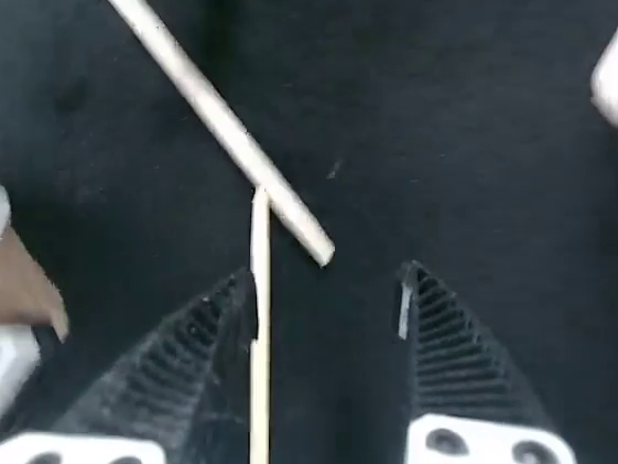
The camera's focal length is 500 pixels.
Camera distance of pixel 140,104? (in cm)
approx. 17.9 cm
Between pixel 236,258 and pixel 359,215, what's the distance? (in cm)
approx. 4.5 cm
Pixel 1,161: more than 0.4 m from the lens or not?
no
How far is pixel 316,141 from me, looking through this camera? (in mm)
approx. 178 mm
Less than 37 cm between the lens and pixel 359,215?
yes
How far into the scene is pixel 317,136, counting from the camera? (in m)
approx. 0.179 m
